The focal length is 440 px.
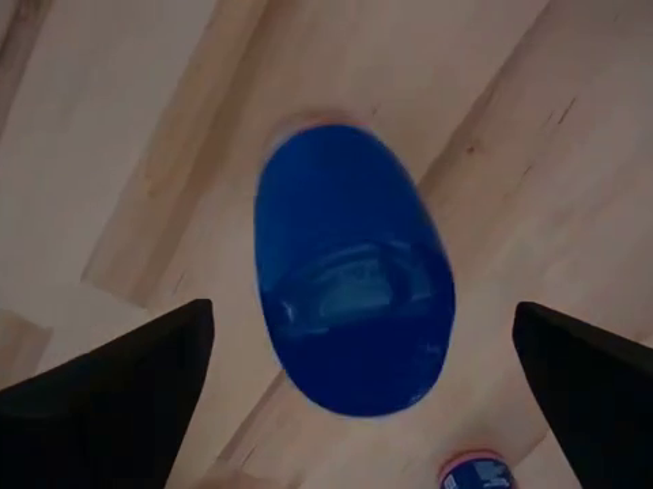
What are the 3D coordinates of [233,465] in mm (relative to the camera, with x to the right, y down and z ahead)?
(-48, 113, 224)

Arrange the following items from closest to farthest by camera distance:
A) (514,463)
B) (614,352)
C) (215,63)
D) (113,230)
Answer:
(614,352) < (215,63) < (113,230) < (514,463)

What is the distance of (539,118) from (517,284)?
7.0 cm

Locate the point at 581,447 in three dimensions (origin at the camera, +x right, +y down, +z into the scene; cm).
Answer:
(4.9, 3.9, 8.3)

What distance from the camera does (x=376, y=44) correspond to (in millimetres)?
152

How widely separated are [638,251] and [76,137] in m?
0.231

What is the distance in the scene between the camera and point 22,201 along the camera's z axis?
0.168m

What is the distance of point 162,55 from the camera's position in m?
0.150

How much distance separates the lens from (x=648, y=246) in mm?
187

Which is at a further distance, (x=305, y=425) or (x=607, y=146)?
(x=305, y=425)

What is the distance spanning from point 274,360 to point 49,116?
5.16 inches

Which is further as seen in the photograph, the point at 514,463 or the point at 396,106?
the point at 514,463

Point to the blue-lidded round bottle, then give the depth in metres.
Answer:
(354, 291), 0.083 metres

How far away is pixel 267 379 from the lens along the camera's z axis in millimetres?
205

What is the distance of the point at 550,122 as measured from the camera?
16.5 centimetres

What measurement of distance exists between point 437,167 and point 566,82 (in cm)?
5.5

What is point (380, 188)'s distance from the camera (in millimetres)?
92

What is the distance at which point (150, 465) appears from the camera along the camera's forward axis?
76 millimetres
